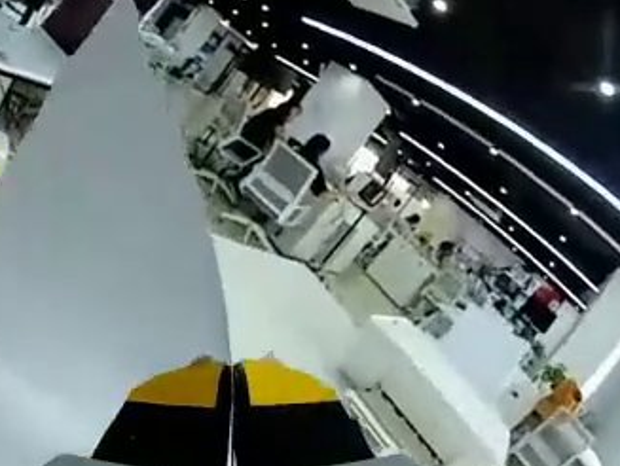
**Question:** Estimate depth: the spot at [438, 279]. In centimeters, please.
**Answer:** About 548.0 cm

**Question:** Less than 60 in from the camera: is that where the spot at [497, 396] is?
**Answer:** Yep

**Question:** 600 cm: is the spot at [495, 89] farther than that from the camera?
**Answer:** Nope

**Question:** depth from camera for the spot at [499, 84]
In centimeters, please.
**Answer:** About 365.0 cm

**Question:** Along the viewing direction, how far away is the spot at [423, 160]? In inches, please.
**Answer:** About 223.8 in

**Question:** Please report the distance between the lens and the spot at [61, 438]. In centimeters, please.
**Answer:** About 27.8 cm

